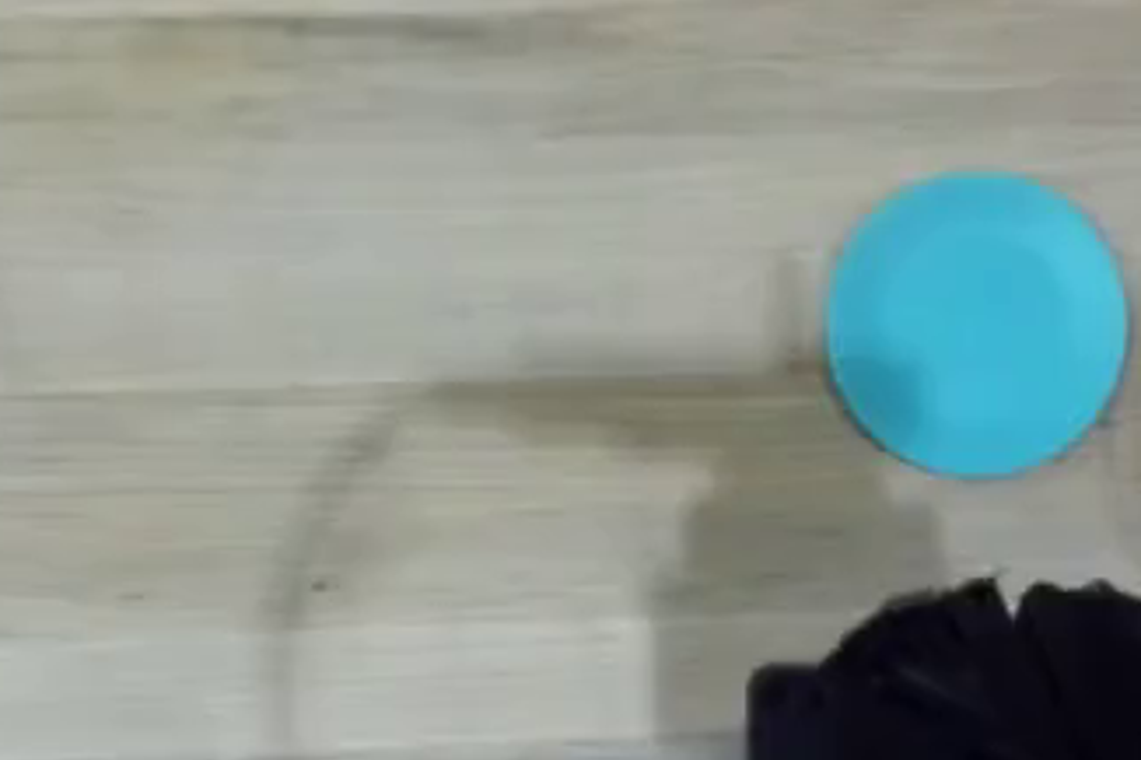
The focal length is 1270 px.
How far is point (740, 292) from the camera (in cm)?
48.7
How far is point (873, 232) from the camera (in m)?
0.483
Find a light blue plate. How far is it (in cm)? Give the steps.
Pixel: (978, 302)
Edges: (978, 173), (978, 478)
Size in pixels = 478 - 173 = 305 px
Actual size ~ 11.6 cm
Distance from the camera = focal length * actual size / size in pixels = 1270 * 11.6 / 305 = 48.3 cm
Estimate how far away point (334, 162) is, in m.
0.477
